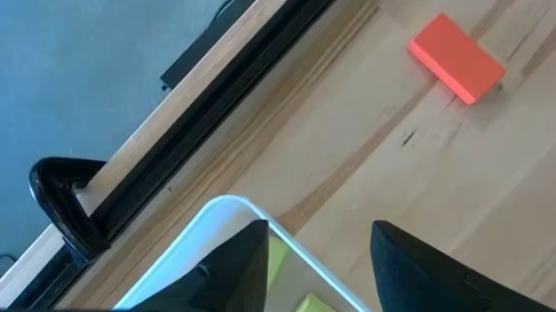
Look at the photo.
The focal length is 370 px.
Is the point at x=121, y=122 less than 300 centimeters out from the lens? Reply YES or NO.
YES
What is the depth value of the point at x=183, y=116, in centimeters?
26 centimeters.
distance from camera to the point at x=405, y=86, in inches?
10 inches or so.
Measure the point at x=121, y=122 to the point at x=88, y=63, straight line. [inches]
I'd say 9 inches.
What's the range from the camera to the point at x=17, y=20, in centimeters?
It's about 129 centimeters away.
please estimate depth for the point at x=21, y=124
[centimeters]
It's 125 centimeters away.
